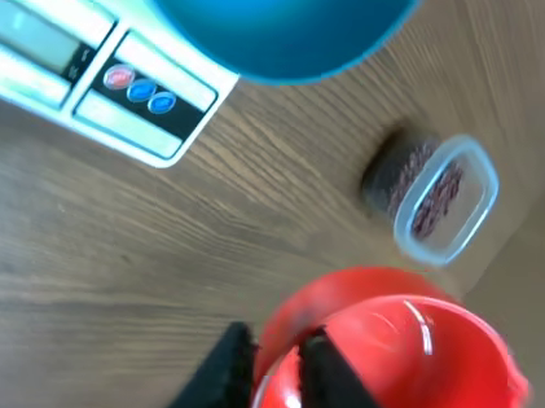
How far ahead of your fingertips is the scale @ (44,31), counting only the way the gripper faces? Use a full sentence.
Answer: In the gripper's forward direction, the gap from the tips to the scale @ (44,31) measures 13.7 cm.
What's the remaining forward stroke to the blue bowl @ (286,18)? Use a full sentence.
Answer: The forward offset of the blue bowl @ (286,18) from the gripper's fingertips along the gripper's axis is 17.1 cm.
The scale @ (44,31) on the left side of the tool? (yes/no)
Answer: Yes.
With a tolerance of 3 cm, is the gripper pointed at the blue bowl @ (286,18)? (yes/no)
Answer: No.
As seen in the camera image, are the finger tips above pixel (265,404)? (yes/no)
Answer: Yes.
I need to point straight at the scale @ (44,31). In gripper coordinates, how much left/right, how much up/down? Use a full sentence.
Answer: To line the gripper up with the scale @ (44,31) in its own frame, it should move 11.0 cm left and 5.5 cm up.
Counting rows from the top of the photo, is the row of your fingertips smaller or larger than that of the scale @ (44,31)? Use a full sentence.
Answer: The row number is larger for the fingertips.
